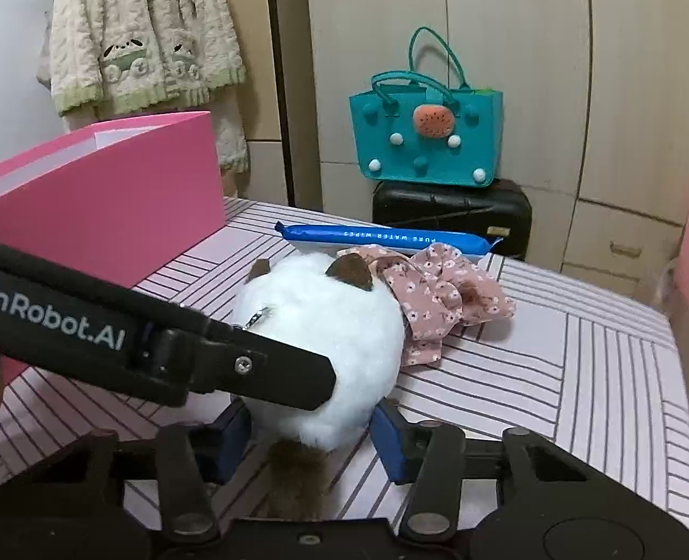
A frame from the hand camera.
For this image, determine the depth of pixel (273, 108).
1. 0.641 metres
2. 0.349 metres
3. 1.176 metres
3. 1.176 metres

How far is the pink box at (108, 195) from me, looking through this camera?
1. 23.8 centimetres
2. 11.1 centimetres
1. 23.8 centimetres

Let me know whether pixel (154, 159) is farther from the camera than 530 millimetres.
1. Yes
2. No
2. No

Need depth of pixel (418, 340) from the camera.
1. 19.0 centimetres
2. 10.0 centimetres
1. 19.0 centimetres

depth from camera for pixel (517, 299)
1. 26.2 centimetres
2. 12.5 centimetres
1. 26.2 centimetres

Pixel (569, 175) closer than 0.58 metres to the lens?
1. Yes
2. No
2. No

